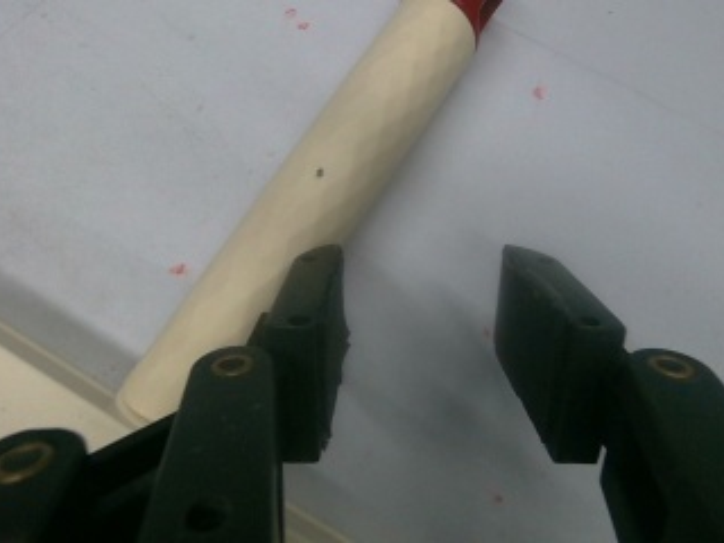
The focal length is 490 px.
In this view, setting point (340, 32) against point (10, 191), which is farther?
point (340, 32)

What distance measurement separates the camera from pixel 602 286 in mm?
124

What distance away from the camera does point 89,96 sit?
5.35 inches

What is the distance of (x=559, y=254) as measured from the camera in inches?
4.96

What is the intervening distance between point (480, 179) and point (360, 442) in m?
0.074

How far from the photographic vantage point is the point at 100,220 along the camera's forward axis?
124mm

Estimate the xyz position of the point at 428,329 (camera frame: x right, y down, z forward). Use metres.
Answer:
(0.016, 0.014, 0.118)

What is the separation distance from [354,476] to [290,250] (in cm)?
5.1

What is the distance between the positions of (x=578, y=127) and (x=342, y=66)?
70 mm

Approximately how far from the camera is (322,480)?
0.350ft

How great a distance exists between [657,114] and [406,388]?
0.110m

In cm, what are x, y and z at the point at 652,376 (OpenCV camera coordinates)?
(3.9, 1.4, 6.5)

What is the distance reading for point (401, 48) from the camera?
4.64 inches

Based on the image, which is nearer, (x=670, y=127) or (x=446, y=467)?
(x=446, y=467)

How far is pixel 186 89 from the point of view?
13.8 cm

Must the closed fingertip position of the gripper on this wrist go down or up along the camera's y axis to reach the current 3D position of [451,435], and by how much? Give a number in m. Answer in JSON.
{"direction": "down", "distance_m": 0.031}

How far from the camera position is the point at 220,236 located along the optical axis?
0.407 ft

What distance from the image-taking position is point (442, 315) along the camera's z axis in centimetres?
12.0

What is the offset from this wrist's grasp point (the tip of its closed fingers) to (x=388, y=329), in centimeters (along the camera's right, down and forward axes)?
(-0.7, 0.7, 0.6)

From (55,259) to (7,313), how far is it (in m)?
0.016

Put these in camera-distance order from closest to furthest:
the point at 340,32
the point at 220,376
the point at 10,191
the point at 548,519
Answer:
1. the point at 220,376
2. the point at 548,519
3. the point at 10,191
4. the point at 340,32

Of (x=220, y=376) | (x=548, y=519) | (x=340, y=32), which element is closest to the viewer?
(x=220, y=376)

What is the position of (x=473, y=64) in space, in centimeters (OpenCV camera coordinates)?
(3.3, -6.1, 14.4)

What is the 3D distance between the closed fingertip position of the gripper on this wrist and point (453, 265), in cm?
1.7

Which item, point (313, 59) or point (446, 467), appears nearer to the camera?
point (446, 467)

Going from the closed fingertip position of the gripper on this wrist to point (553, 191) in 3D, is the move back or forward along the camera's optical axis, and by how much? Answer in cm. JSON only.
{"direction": "forward", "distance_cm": 2.0}

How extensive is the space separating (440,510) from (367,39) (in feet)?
0.420
